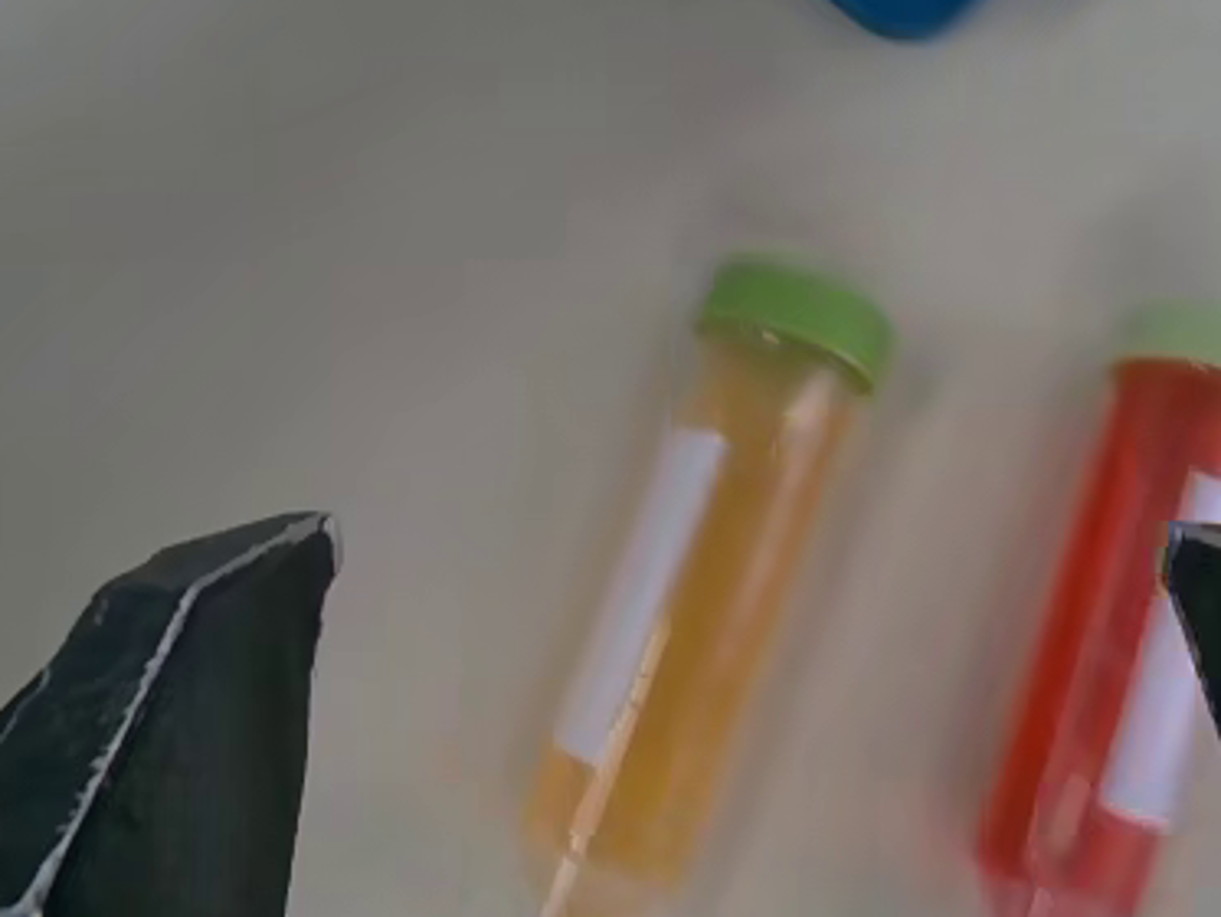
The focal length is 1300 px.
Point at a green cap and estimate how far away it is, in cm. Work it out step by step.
Position in the image: (797, 302)
Opposite edges: (714, 282), (892, 350)
Apparent size = sqrt((892 - 714)^2 + (350 - 282)^2) = 191 px
True size: about 3.3 cm
Distance = focal length * true size / apparent size = 1300 * 3.3 / 191 = 22.5 cm
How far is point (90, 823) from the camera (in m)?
0.061
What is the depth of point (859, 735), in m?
0.232
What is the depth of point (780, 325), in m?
0.218
